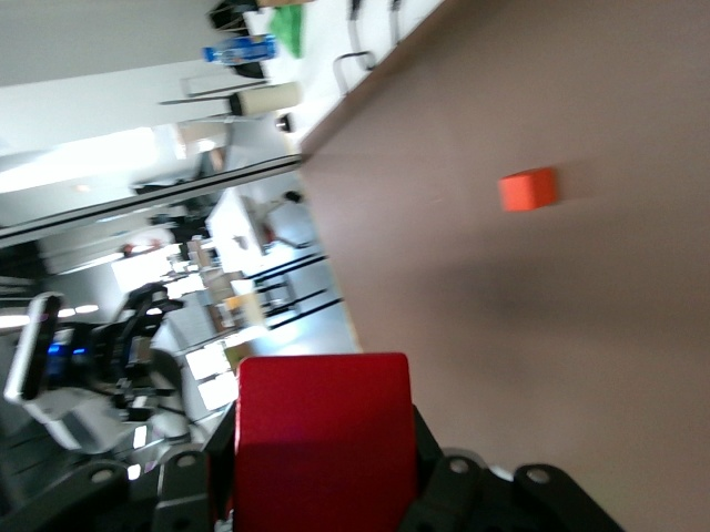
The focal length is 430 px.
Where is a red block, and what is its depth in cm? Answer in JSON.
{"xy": [326, 460], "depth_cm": 11.8}
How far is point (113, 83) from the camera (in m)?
2.404
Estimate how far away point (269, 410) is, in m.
0.123
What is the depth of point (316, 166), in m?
1.306
